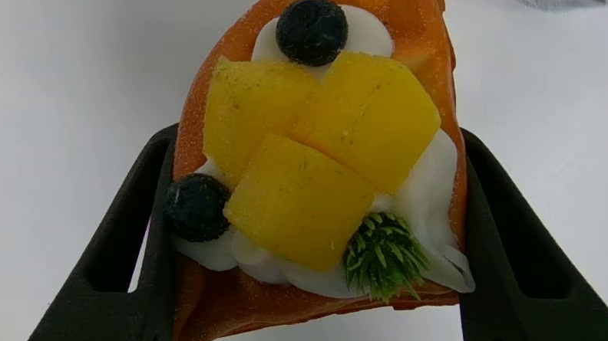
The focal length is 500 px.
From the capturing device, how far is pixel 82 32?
0.676 ft

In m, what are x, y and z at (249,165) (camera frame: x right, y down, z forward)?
(-0.011, -0.001, 0.094)

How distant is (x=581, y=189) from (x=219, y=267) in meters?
0.20

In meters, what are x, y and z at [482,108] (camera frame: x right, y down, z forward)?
(0.078, -0.028, 0.225)

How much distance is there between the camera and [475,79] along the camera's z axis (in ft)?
0.73

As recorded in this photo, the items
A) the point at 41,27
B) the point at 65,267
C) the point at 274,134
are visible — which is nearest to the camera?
the point at 274,134

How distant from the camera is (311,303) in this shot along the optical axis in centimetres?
10.4

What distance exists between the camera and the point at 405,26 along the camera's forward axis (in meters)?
0.11

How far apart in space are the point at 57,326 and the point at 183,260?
31 mm

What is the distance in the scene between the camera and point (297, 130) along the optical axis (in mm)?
93

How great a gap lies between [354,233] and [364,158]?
0.046ft

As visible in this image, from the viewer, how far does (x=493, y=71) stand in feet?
0.73

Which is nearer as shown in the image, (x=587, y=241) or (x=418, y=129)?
(x=418, y=129)

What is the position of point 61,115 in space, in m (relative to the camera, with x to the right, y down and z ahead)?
(-0.109, -0.025, 0.213)

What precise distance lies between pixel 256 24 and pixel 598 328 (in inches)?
3.42

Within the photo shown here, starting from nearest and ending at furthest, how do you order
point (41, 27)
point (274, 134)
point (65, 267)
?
1. point (274, 134)
2. point (41, 27)
3. point (65, 267)

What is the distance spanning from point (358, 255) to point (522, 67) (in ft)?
0.55

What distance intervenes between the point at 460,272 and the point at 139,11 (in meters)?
0.17

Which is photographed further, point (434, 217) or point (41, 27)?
point (41, 27)

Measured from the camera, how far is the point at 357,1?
0.374 feet

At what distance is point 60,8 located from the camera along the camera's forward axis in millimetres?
203

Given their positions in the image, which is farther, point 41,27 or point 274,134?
point 41,27

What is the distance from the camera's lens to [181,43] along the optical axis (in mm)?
210
